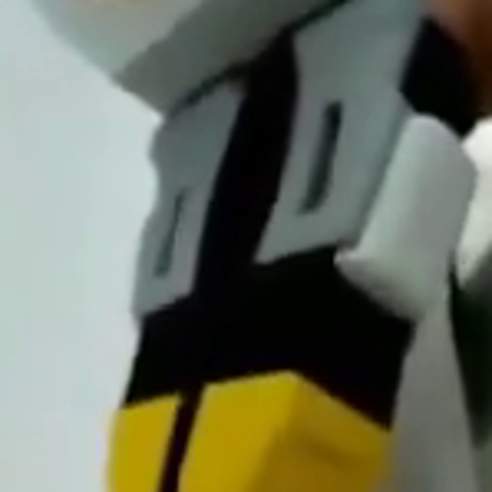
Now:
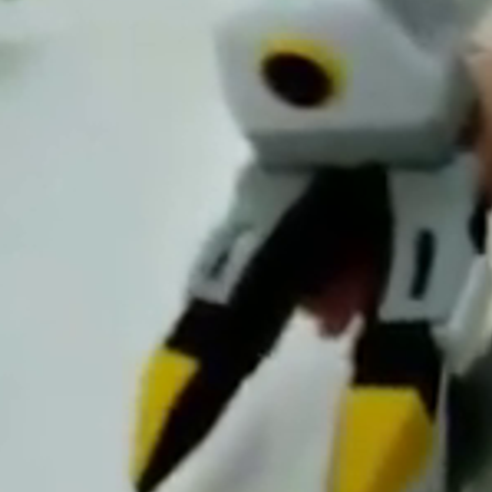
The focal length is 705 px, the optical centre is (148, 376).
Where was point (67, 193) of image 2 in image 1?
out of view
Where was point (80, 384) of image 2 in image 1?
out of view
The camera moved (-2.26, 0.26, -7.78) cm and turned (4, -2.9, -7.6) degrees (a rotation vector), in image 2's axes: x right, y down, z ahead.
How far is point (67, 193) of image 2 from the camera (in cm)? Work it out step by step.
In image 1: out of view, so can't triangulate
Estimated depth ~ 48.4 cm
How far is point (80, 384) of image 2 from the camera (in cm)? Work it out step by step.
In image 1: out of view, so can't triangulate
Estimated depth ~ 31.3 cm
